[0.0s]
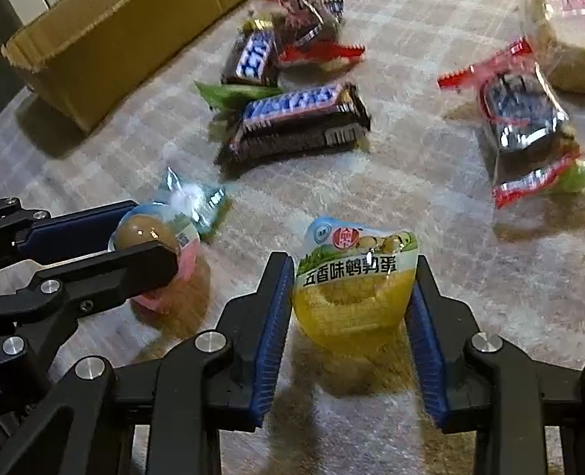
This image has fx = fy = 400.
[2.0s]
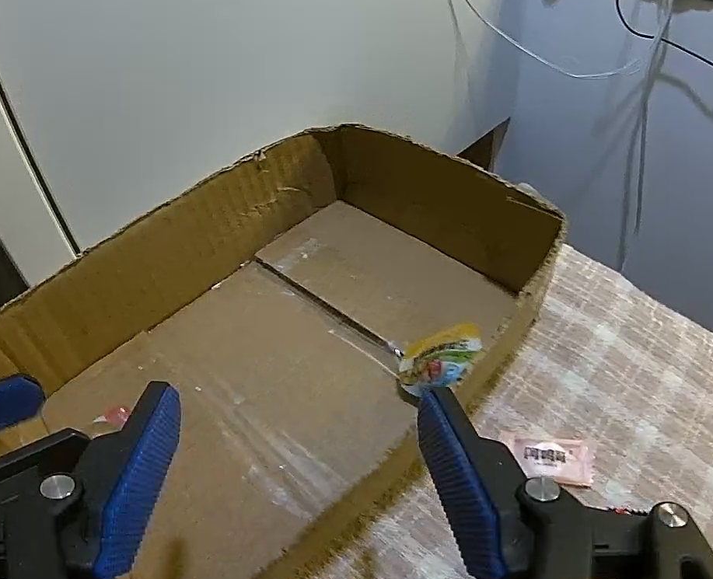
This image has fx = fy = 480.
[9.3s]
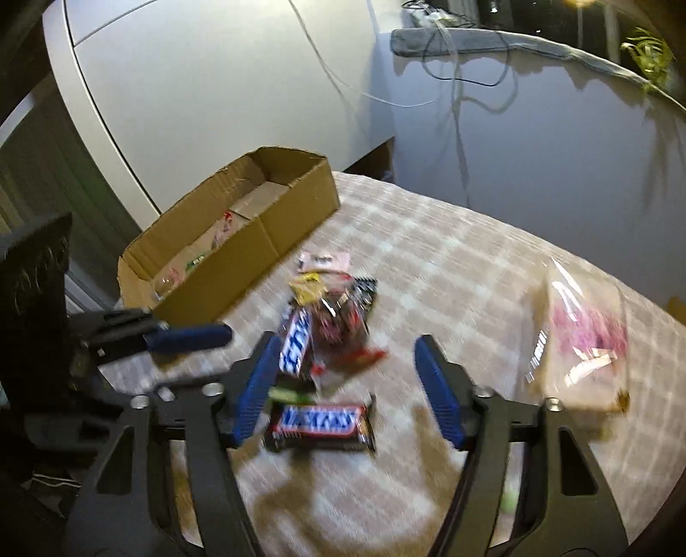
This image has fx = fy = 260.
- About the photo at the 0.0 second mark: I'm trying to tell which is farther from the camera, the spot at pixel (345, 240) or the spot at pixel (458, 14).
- The spot at pixel (458, 14)
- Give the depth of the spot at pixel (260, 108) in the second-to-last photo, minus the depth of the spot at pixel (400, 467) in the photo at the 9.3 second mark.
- 215 mm
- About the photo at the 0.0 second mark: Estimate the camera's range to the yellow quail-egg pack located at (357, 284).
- 114 mm
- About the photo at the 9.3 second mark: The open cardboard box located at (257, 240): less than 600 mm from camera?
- Yes
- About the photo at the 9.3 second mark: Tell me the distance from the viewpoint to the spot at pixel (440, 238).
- 238 mm
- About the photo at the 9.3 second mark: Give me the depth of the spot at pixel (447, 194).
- 715 mm
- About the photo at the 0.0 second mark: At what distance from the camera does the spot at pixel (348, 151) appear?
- 186 mm
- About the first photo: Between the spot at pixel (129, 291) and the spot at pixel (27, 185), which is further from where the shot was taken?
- The spot at pixel (27, 185)
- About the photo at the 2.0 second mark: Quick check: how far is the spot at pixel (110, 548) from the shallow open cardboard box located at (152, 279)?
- 205 mm
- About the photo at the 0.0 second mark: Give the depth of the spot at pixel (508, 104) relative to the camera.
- 138 mm
